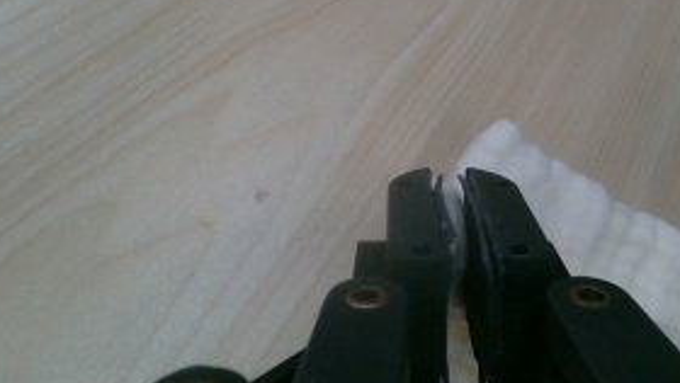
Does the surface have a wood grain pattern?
Yes, it does.
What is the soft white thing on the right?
It looks like a piece of white cloth or a towel.
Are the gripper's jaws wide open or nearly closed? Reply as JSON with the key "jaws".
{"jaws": "nearly closed"}
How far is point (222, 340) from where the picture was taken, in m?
approx. 0.119 m
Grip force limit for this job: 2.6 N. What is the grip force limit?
The grip force limit is 2.6 N.
